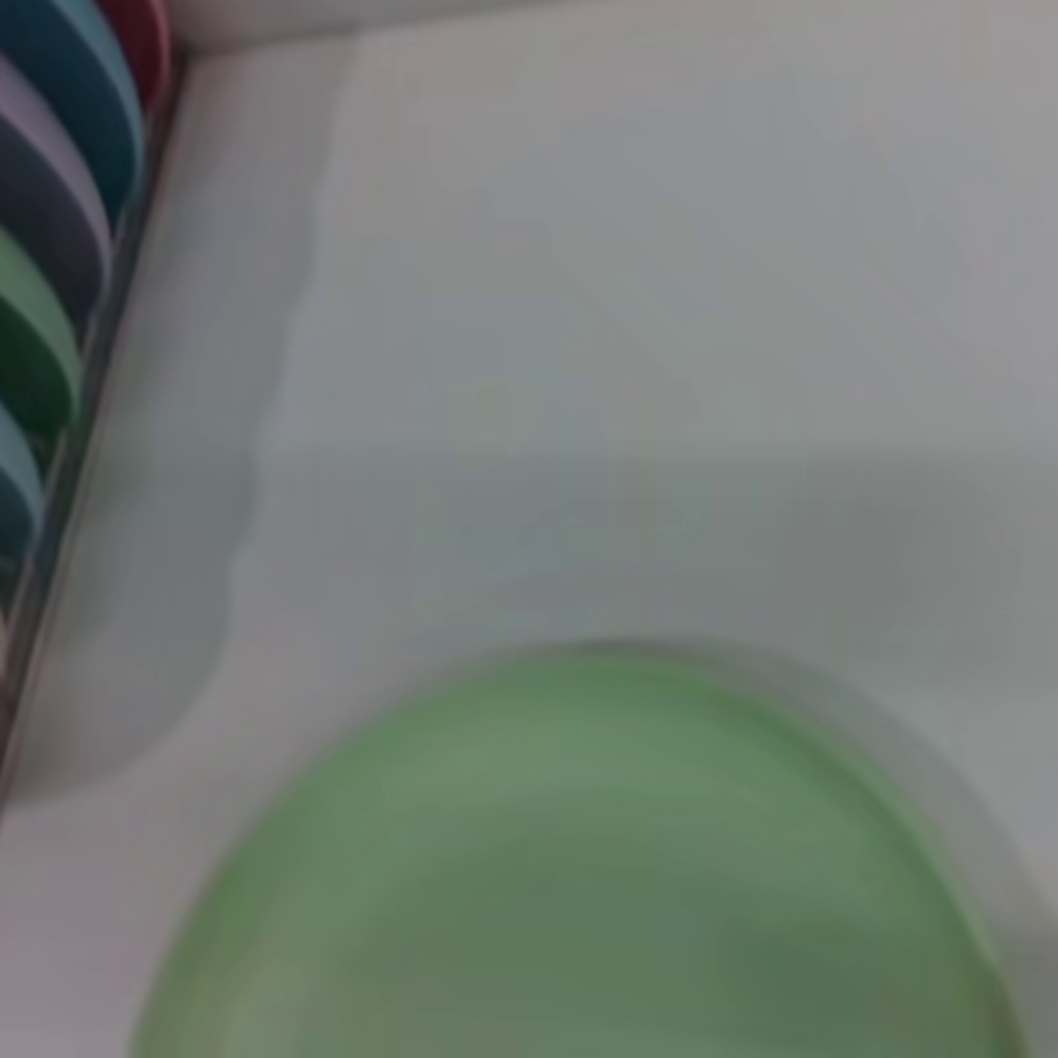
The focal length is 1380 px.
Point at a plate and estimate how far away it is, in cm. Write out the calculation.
Position in the image: (37, 17)
Endpoints: (41, 93), (115, 39)
Size in the image = sqrt((115 - 41)^2 + (93 - 39)^2) = 92 px
Physical size ≈ 2.3 cm
Depth = focal length * physical size / size in the image = 1380 * 2.3 / 92 = 34.5 cm
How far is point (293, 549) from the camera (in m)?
0.393
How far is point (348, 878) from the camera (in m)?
0.343
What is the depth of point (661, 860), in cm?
31.5
